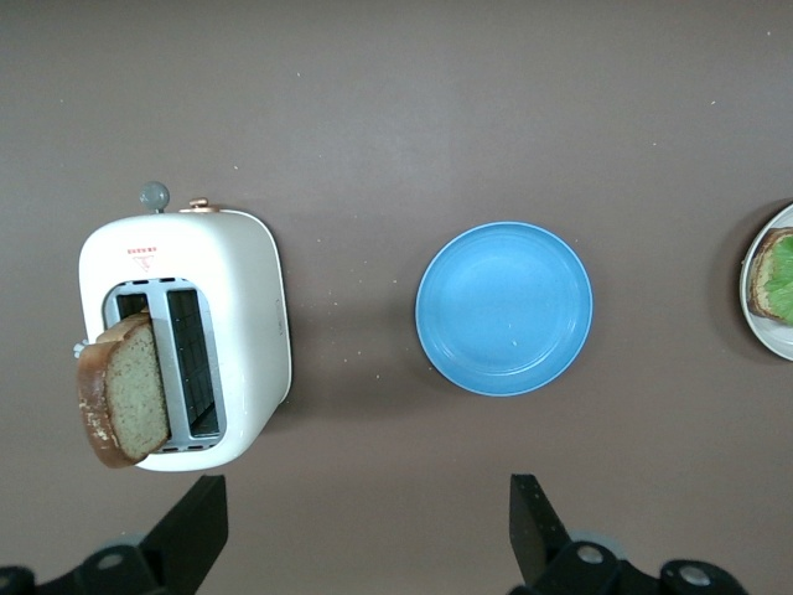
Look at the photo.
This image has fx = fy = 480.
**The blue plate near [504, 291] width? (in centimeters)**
19.7 cm.

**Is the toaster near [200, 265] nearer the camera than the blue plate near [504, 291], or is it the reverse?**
The toaster.

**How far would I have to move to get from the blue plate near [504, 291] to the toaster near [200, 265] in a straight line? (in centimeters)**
32.5 cm.

